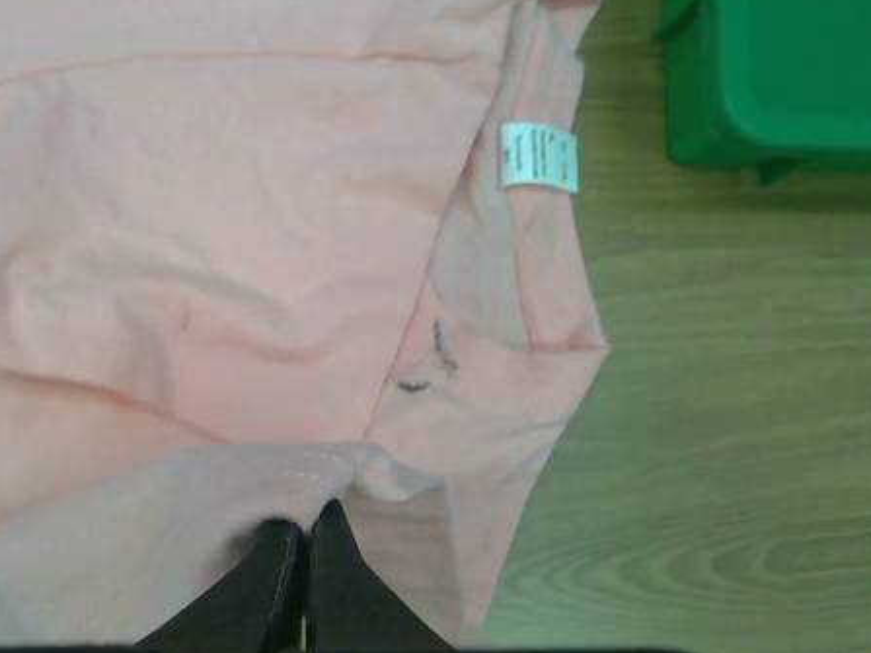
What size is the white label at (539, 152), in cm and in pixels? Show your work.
Actual size ≈ 2.5 cm
Edges: (539, 123), (539, 184)
Size in the image = 184 - 123 = 61 px
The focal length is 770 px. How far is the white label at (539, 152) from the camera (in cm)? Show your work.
Depth = focal length · actual size / size in the image = 770 · 2.5 / 61 = 31.6 cm
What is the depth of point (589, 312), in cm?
31.3
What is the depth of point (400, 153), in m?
0.307
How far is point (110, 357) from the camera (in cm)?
29.1
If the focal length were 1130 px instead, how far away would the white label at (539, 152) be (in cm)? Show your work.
Depth = focal length · actual size / size in the image = 1130 · 2.5 / 61 = 46.3 cm
